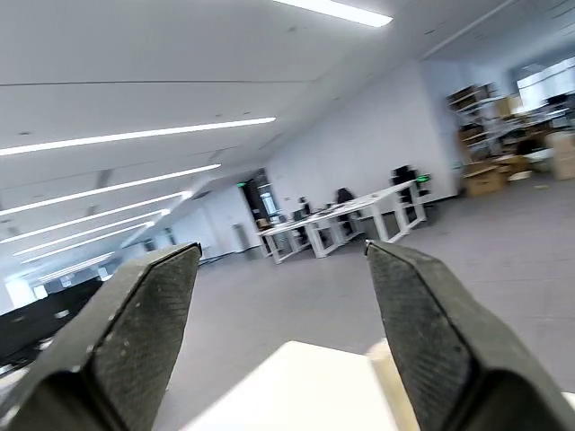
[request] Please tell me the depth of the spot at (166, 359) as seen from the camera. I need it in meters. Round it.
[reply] 0.07 meters
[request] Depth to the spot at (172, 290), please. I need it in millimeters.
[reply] 78 millimeters
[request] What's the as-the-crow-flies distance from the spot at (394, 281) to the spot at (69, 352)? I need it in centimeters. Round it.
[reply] 8 centimeters
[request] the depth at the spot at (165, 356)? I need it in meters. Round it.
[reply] 0.07 meters
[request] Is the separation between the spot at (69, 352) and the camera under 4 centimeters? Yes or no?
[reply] No
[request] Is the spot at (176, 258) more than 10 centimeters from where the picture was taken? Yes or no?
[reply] No
